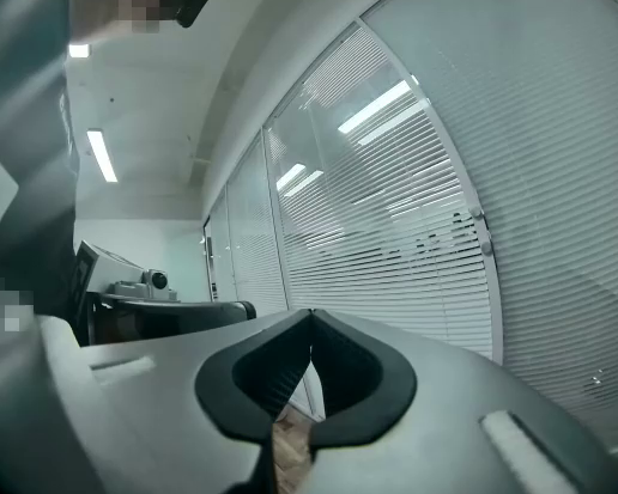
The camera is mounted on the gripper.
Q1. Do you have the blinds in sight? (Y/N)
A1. Y

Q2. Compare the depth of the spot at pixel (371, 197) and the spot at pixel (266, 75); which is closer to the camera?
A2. The spot at pixel (371, 197) is the nearer one.

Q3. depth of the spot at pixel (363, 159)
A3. I'd say 668 mm.

